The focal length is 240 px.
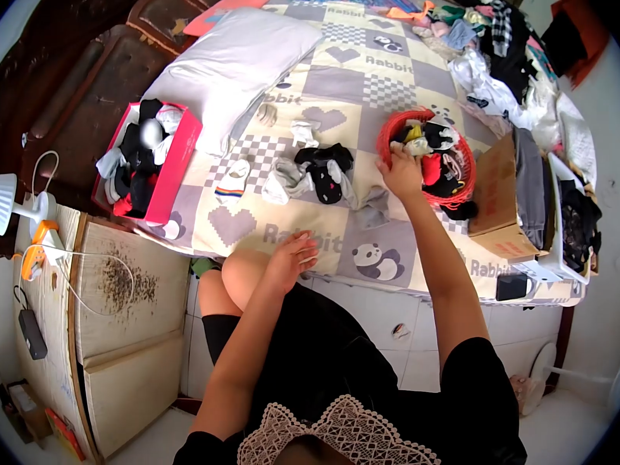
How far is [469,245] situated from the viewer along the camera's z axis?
0.58 metres

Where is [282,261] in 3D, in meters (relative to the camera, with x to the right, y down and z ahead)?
(-0.049, 0.051, 0.420)

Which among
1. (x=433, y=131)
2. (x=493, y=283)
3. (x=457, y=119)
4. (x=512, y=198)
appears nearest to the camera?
(x=512, y=198)

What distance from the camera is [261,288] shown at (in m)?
0.40

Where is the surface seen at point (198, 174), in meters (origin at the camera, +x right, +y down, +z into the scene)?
(-0.301, -0.155, 0.582)

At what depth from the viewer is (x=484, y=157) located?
584 millimetres

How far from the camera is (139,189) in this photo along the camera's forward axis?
435 mm

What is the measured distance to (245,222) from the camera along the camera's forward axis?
0.57 meters

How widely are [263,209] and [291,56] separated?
537mm

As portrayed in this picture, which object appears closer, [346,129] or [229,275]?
[229,275]

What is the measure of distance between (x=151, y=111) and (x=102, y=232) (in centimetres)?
32.7

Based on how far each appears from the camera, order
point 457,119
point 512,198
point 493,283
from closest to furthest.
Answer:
point 512,198
point 493,283
point 457,119

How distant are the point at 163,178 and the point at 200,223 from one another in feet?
0.50

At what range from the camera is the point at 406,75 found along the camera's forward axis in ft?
2.28

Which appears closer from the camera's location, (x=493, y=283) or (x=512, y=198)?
(x=512, y=198)

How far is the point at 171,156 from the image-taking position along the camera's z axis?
478mm

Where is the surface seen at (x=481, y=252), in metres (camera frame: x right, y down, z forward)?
(0.505, 0.059, 0.571)

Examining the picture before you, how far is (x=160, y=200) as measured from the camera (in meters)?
0.49

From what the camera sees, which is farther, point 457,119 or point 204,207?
point 457,119

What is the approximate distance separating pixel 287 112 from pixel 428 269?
56.3cm

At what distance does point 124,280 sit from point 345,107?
0.81 m

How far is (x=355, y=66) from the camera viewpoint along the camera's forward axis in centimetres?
68.8

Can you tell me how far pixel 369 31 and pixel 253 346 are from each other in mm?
1185
